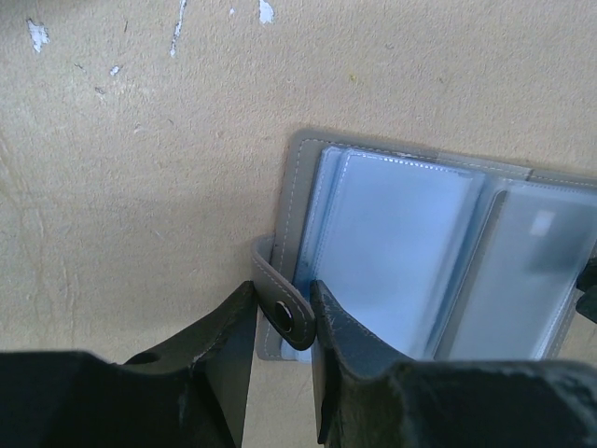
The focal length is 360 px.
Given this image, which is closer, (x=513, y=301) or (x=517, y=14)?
(x=517, y=14)

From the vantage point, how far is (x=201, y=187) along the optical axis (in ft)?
0.447

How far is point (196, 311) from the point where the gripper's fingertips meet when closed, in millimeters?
39

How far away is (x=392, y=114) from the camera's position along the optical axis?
5.48 inches

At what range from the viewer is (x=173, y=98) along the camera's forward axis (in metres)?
0.124

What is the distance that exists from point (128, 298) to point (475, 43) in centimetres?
16.8

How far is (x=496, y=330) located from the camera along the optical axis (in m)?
0.175

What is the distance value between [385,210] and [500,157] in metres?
0.058

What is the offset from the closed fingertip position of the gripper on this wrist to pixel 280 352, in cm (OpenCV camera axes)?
(-0.2, 3.3, 2.0)

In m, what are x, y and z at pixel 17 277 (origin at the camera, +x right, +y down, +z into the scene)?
(-0.108, 0.019, 0.136)

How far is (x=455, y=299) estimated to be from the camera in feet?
0.538

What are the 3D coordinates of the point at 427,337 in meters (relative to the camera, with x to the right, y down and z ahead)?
(0.058, 0.052, 0.170)

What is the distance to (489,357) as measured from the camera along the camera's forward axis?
18.1 cm

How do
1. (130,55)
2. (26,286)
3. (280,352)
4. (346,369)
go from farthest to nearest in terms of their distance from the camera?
(280,352) > (26,286) > (130,55) > (346,369)

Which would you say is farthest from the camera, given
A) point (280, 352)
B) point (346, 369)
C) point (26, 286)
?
point (280, 352)

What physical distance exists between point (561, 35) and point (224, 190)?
0.144 meters

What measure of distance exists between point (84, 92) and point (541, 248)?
19.2 cm

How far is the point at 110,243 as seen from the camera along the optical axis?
13.8cm

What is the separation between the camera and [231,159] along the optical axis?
0.441 feet

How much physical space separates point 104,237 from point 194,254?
0.111 ft

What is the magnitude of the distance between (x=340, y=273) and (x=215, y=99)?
0.270ft

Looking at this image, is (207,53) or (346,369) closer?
(346,369)

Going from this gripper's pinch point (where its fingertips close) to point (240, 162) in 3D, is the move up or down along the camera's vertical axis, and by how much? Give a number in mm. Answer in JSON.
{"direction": "up", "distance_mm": 49}

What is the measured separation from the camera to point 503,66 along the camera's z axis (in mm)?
140

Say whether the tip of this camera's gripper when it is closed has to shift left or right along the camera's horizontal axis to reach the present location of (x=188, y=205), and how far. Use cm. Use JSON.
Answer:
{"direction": "left", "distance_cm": 3.5}

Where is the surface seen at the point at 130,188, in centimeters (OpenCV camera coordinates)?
(-6.3, -1.4, 13.2)
